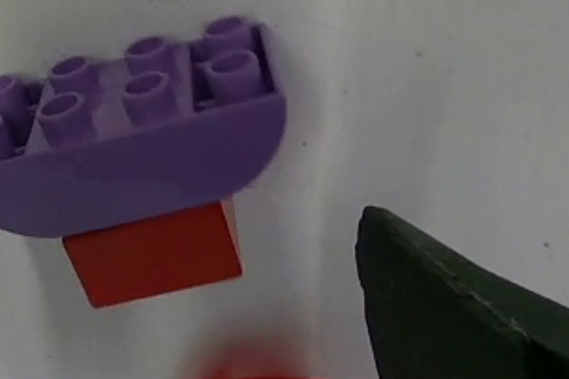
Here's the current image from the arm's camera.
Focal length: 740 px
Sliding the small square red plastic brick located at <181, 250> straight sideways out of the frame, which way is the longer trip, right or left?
Right
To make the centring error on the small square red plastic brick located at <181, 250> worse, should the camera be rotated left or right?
Right
